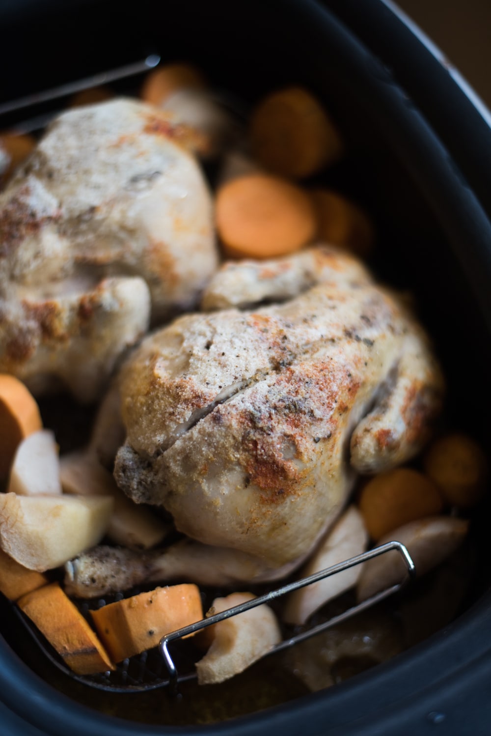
Input: What's the distance from my viewpoint to the sweet potato chunk located at column 146, row 619? Use cm.
Output: around 41.7 cm
Input: What's the camera depth reading for the spot at column 112, row 424? Use cm.
Output: around 46.3 cm
Input: Based on this photo, what's the distance between the pale vegetable chunk located at column 325, row 558 and the sweet potato chunk located at column 146, row 619? Use cm.
Output: around 9.3 cm
Input: In this picture, how far from the camera is the pale vegetable chunk located at column 325, row 558? Use cm.
Output: around 45.2 cm
Input: From this vantage point, how far off is the spot at column 463, row 128? Use cm.
Output: around 47.0 cm
Input: Give me the depth of the spot at column 396, row 349. Use cm.
Output: around 46.9 cm
